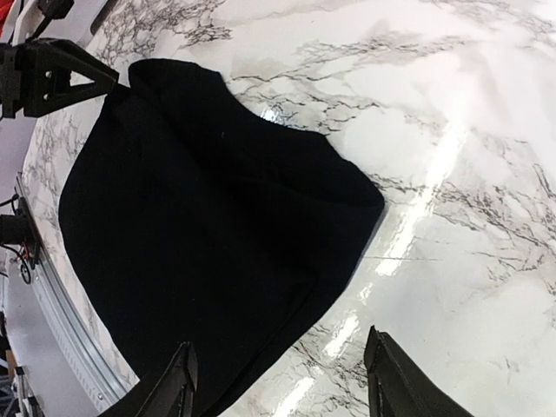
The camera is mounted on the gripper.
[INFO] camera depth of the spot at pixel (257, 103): 0.218m.
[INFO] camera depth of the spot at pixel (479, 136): 0.141m.
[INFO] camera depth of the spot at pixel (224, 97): 0.227m.
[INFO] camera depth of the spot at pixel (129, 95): 0.268m.
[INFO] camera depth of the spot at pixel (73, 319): 0.351m.
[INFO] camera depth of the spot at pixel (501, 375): 0.119m.
